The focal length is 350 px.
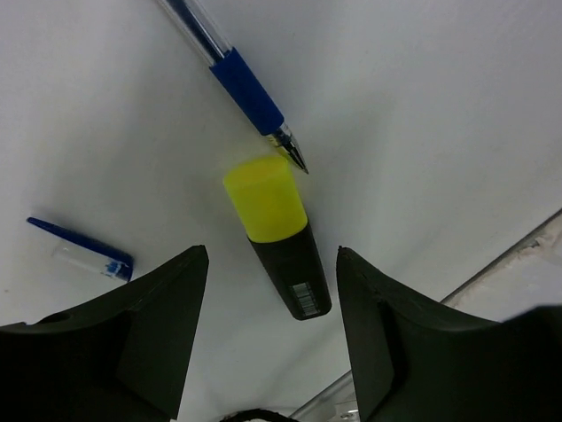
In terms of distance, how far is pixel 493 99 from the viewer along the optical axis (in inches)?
5.25

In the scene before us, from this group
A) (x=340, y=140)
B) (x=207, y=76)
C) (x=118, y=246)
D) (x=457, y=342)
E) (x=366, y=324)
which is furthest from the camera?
(x=118, y=246)

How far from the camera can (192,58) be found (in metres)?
0.113

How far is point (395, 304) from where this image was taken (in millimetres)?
81

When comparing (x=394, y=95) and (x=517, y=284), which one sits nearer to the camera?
(x=394, y=95)

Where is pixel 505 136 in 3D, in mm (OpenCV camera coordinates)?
(95, -31, 145)

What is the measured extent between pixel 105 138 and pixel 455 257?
184 mm

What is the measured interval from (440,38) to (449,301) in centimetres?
16.3

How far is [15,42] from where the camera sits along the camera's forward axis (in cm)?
10.5

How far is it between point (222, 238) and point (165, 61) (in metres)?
0.082

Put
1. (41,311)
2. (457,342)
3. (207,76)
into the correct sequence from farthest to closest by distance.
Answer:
(41,311), (207,76), (457,342)

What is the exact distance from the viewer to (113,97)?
0.119 m

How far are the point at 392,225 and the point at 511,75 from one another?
0.079 meters

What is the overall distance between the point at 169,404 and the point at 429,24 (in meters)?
0.145

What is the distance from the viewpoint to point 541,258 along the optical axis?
0.636 feet

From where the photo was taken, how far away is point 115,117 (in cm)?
12.3

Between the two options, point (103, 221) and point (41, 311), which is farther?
point (41, 311)

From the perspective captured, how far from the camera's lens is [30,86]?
0.373 ft

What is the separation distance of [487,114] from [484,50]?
2.7 cm

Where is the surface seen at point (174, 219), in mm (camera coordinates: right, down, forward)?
(-48, 4, 156)

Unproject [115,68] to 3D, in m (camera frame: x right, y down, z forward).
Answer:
(-0.054, -0.046, 0.113)

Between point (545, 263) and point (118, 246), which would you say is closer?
point (118, 246)

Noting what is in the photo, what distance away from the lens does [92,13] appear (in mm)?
102
